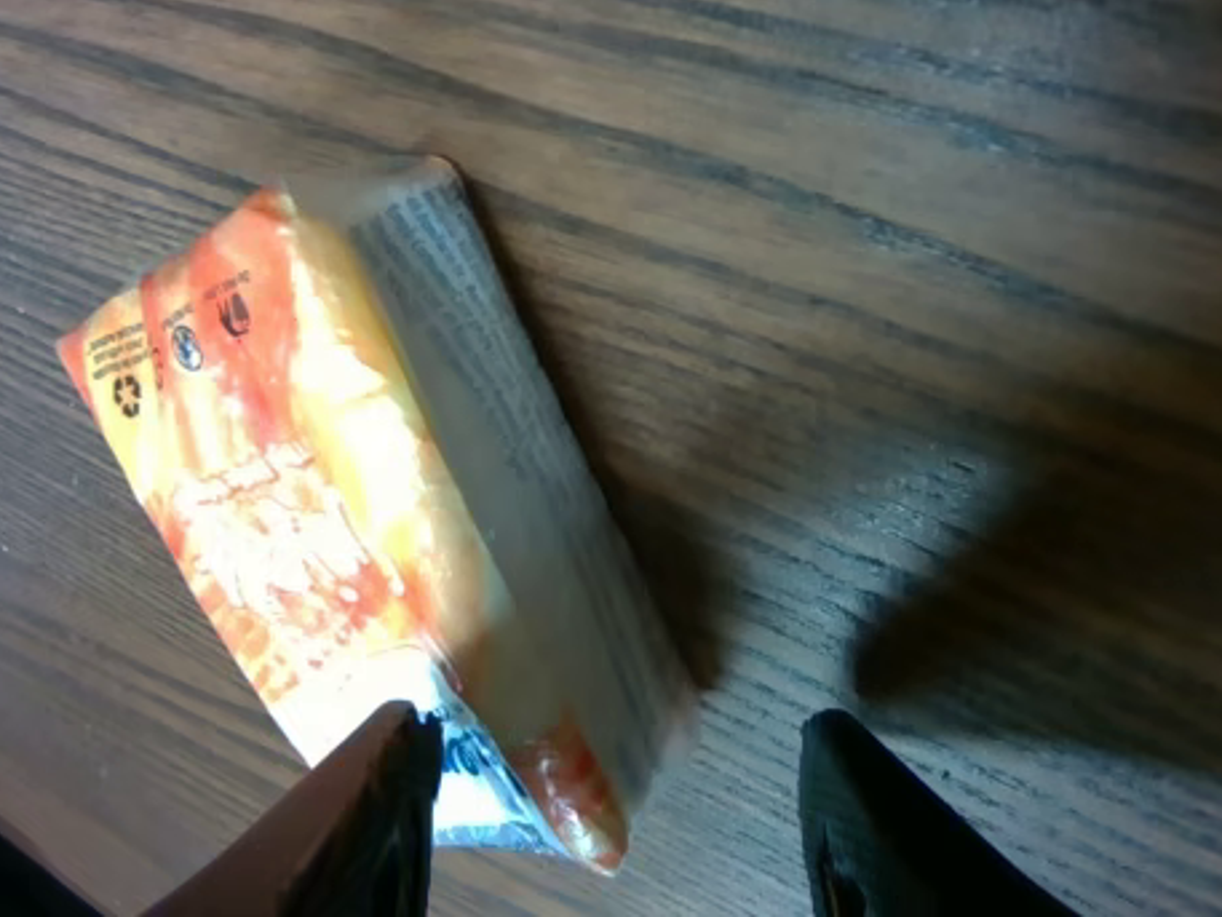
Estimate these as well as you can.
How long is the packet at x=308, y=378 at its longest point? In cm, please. 7.1
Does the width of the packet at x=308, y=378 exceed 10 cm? no
